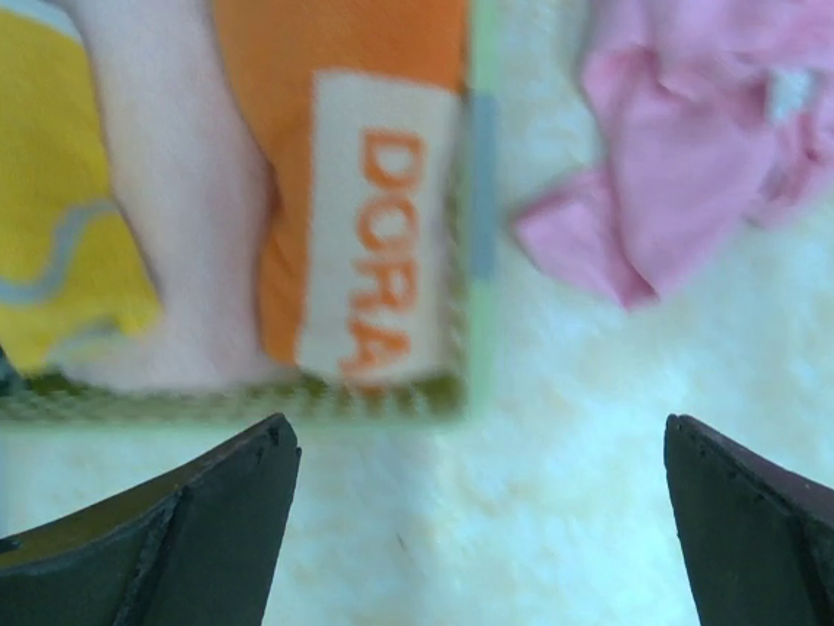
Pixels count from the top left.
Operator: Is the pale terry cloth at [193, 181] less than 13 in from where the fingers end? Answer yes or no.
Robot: Yes.
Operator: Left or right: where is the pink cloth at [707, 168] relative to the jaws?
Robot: right
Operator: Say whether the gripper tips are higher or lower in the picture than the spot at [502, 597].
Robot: Higher.
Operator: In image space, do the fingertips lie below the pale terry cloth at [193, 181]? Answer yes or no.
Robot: Yes.
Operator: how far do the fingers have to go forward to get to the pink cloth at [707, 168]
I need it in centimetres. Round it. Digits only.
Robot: 19
